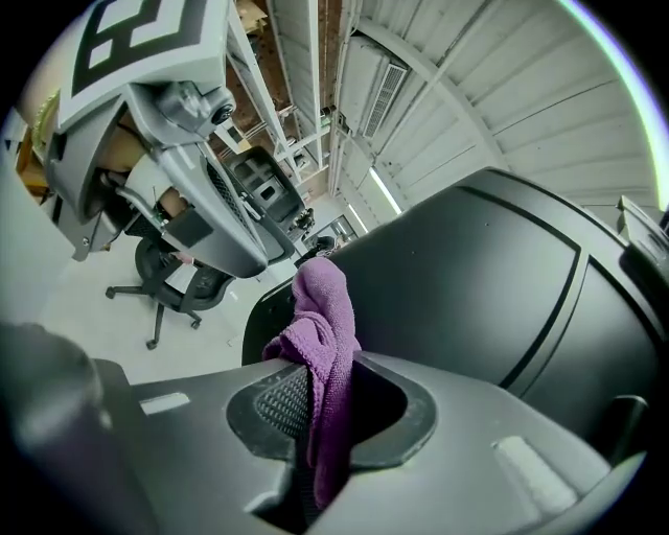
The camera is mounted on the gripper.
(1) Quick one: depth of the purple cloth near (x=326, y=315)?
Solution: 10.4cm
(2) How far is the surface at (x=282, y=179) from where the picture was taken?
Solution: 46.5cm
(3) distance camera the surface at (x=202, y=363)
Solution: 82.9cm
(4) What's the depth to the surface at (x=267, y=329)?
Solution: 19.5cm
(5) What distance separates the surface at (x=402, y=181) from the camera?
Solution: 239.5cm
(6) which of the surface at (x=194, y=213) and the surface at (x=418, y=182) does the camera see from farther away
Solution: the surface at (x=418, y=182)
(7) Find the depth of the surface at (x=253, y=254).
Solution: 10.2cm
